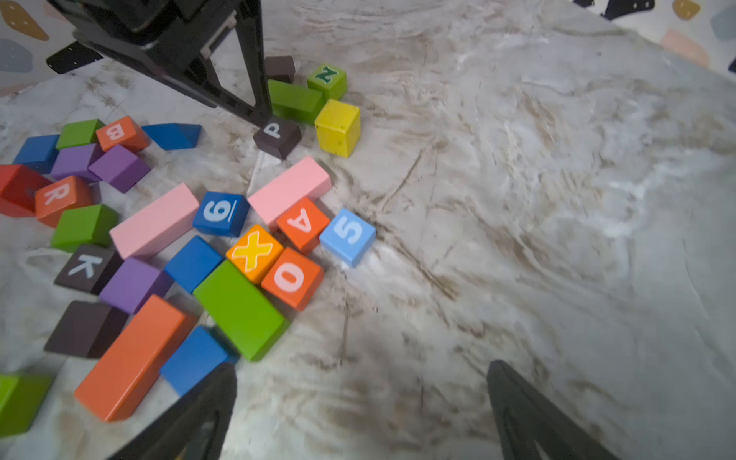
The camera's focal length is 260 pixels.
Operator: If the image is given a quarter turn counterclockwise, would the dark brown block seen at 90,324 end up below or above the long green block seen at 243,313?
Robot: below
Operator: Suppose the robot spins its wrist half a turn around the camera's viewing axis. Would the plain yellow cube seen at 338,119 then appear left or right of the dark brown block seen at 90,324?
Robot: left
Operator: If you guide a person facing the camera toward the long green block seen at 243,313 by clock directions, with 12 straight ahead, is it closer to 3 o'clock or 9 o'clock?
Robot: 3 o'clock
